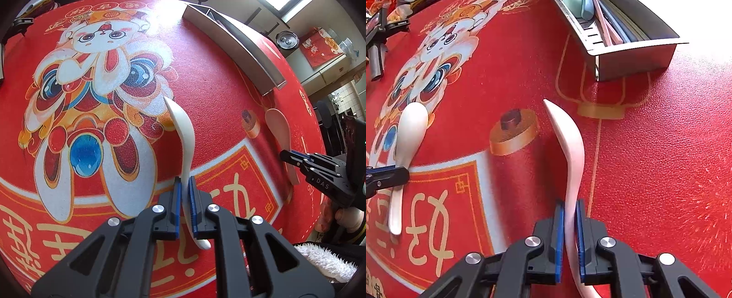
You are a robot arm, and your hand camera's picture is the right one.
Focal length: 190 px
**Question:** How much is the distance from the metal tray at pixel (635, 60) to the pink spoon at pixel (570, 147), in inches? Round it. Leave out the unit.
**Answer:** 4

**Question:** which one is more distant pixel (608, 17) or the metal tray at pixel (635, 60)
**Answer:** pixel (608, 17)

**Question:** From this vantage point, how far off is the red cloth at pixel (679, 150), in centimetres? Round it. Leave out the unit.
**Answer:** 13

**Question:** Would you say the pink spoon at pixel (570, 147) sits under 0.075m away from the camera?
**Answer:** no

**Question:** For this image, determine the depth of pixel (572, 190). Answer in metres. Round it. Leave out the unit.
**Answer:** 0.11

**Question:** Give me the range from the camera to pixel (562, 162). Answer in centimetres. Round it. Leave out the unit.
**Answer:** 15

